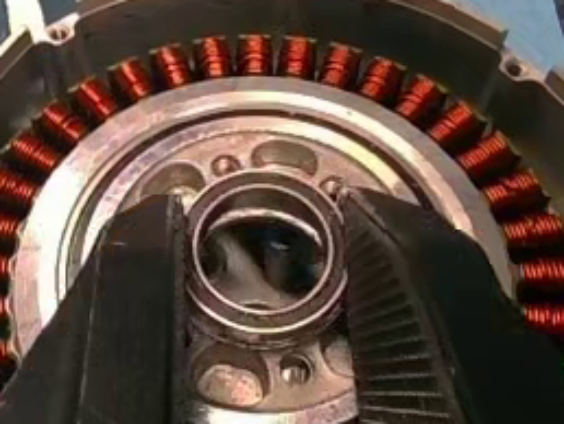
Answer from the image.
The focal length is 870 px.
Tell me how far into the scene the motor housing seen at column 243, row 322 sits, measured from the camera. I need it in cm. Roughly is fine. ~10 cm.
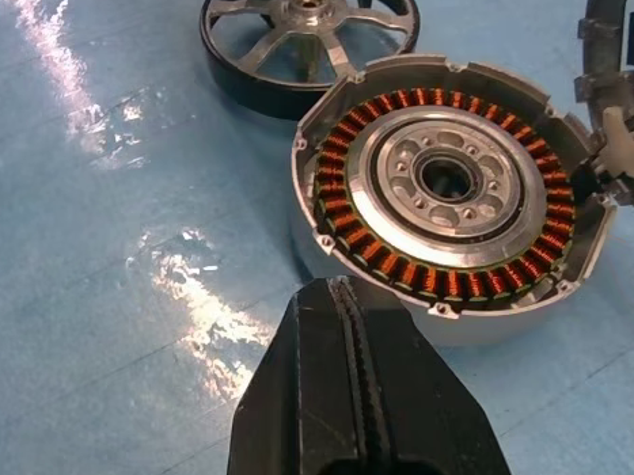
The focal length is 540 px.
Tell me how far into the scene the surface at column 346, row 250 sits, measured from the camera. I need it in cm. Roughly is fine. ~15 cm.
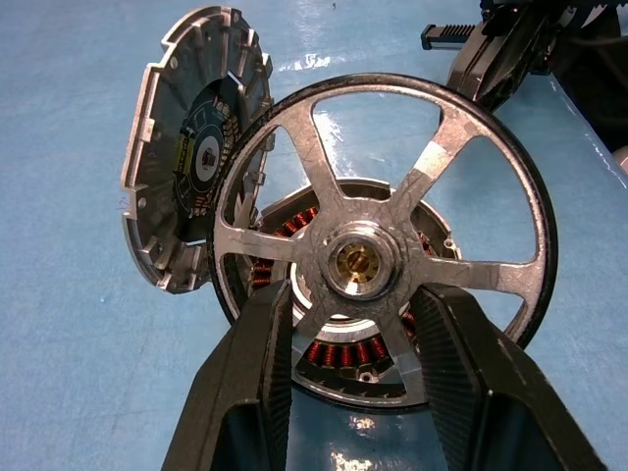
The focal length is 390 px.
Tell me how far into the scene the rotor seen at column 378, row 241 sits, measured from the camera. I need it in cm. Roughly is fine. ~9 cm.
